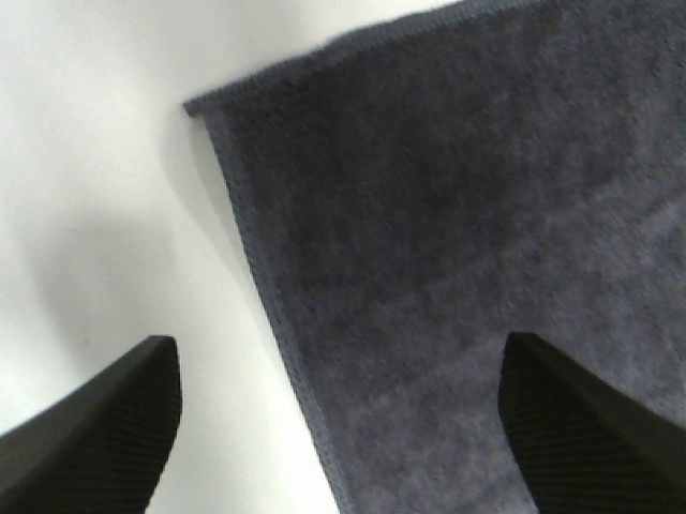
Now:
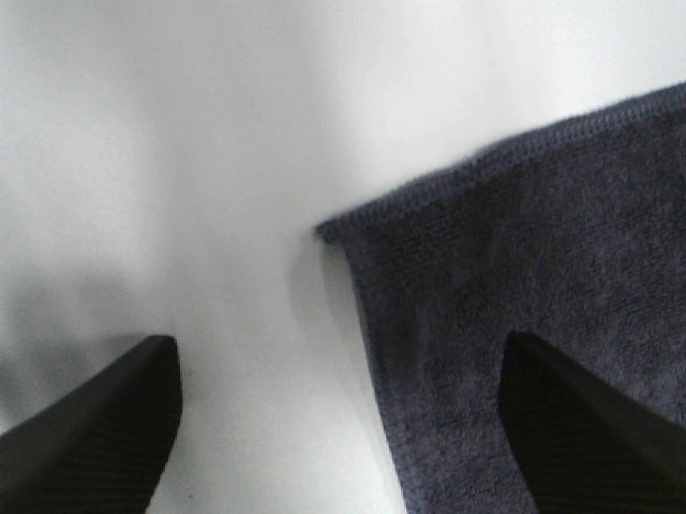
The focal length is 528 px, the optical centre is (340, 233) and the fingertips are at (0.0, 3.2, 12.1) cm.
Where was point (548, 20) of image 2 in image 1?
out of view
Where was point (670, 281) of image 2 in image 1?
[510, 164]
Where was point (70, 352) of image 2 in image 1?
out of view
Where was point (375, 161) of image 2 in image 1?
[230, 47]
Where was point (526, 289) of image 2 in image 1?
[378, 167]
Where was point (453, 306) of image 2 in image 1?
[312, 180]
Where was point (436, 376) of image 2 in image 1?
[301, 241]
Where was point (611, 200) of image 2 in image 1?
[450, 89]
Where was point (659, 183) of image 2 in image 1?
[495, 74]
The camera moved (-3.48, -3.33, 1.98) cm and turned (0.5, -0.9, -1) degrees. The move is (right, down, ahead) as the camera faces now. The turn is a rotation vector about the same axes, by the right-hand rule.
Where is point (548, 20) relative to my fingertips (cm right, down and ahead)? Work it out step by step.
Same point in image 1: out of view, so can't triangulate
Depth ≈ 13.2 cm
Right of the camera = (x − centre x) × depth ÷ focal length = (548 − 340) × 13.2 ÷ 528 = 5.2 cm
Down from the camera = (y − centre y) × depth ÷ focal length = (20 − 233) × 13.2 ÷ 528 = -5.3 cm
Offset = (right, down, depth) − fingertips = (5.2, -5.3, 13.2) − (0.0, 3.2, 12.1) = (5.2, -8.5, 1.1) cm
If I closed now, would that point be between the fingertips? no
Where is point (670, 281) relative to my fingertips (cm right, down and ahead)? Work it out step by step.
Same point in image 1: (510, 164)
Lens distortion: small
With the camera's turn undone = (510, 164) rotated by (-0.5, 0.9, 1) degrees = (520, 171)
Shift in x = 520 − 670 = -150 px
Pixels from centre = 520 − 340 = 180 px
Depth = (focal length × move right − pixels from centre × move ahead) ÷ shift = (528 × (-3.48) − 180 × 1.98) ÷ (-150) = (-1837.44 − 356.4) ÷ (-150) = -2193.84 ÷ (-150) = 14.6 cm
Right of the camera = (x − centre x) × depth ÷ focal length = (670 − 340) × 14.6 ÷ 528 = 9.1 cm
Down from the camera = (y − centre y) × depth ÷ focal length = (281 − 233) × 14.6 ÷ 528 = 1.3 cm
Offset = (right, down, depth) − fingertips = (9.1, 1.3, 14.6) − (0.0, 3.2, 12.1) = (9.1, -1.9, 2.5) cm
If I closed now, would that point be between the fingertips? no
